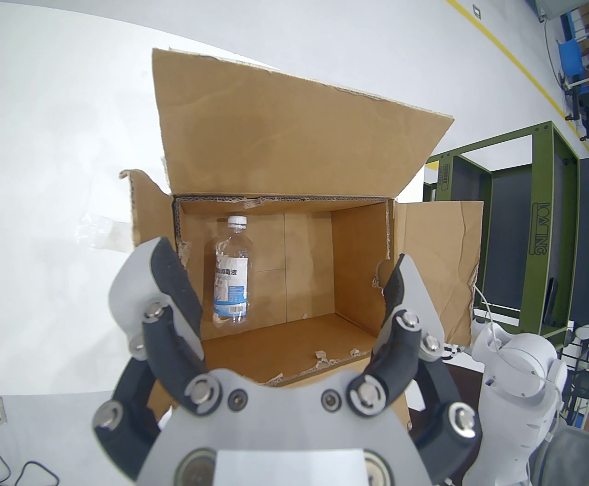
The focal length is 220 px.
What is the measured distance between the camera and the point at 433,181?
145.8 cm

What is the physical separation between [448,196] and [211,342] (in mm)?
1005

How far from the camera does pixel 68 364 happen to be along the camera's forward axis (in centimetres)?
31.1

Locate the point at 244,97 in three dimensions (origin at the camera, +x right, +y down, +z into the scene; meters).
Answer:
(-0.032, -0.109, 0.159)

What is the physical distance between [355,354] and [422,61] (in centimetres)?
203.8

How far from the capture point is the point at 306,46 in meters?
1.108

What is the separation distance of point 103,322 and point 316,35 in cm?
155.4

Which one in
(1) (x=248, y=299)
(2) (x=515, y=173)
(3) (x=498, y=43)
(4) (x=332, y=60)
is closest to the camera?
(1) (x=248, y=299)

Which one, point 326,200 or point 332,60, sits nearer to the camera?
point 326,200

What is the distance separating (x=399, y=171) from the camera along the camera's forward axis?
27.8cm

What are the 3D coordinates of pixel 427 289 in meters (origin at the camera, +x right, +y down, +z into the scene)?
(0.226, 0.070, 0.346)

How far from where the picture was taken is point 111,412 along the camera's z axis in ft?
0.220

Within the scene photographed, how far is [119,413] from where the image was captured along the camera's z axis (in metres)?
0.066

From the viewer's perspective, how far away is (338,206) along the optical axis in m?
0.374

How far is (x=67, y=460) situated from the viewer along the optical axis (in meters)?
0.364

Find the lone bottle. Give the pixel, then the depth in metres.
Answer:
[231, 276], 0.340 metres

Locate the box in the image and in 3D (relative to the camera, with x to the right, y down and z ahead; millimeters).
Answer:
[294,137], at (7, -99, 200)

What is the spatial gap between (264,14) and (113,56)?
43.61 inches

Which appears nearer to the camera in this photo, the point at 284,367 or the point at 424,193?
the point at 284,367
